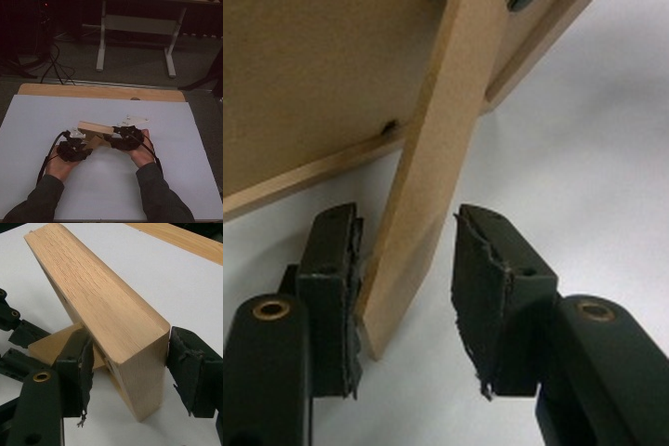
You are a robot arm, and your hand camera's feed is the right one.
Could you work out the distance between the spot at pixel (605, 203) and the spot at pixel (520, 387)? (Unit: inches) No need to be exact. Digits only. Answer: 4
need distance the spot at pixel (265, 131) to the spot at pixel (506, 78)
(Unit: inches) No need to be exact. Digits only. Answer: 3
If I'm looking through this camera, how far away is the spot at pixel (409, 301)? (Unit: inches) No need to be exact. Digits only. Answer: 5
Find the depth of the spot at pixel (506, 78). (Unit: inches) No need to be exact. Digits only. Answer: 6
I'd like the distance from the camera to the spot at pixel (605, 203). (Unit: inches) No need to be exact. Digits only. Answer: 7
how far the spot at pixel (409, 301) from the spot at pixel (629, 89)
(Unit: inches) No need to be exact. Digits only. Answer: 5
